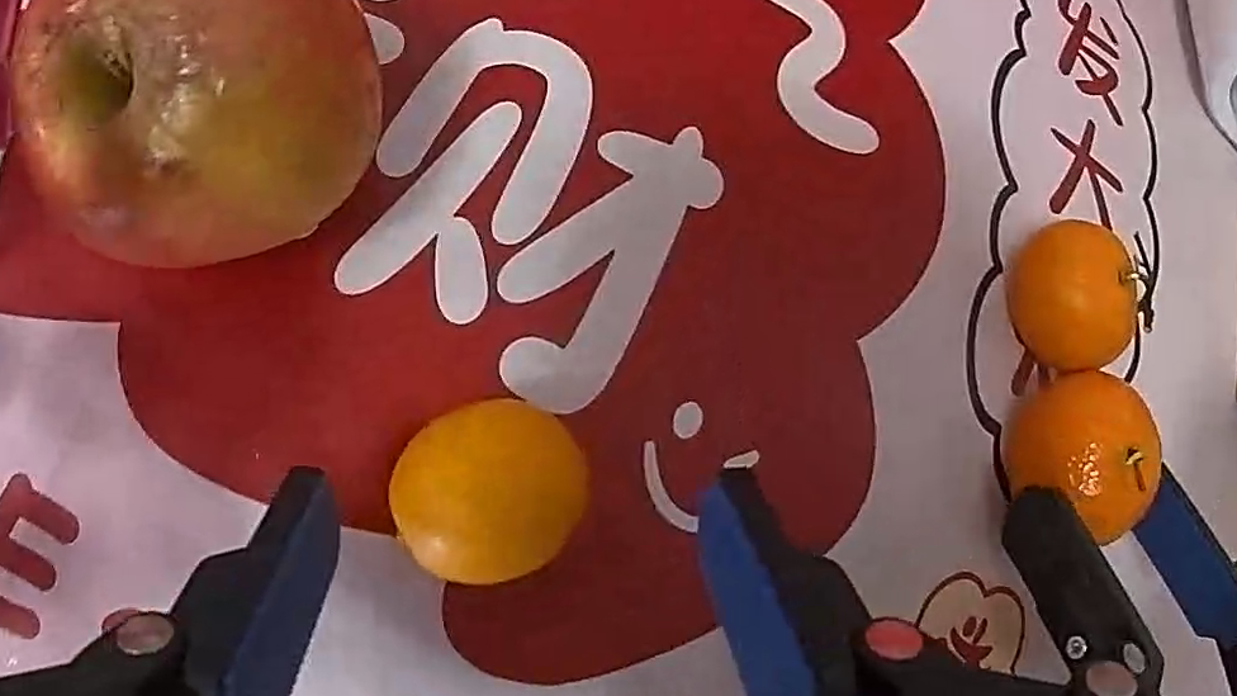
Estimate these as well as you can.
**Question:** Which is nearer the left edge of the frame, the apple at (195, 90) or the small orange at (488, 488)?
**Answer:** the apple

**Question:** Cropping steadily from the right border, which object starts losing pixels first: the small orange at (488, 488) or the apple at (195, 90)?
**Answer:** the small orange

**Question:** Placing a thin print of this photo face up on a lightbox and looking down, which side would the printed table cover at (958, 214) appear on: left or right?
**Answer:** right

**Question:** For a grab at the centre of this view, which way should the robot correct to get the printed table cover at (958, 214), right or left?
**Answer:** right

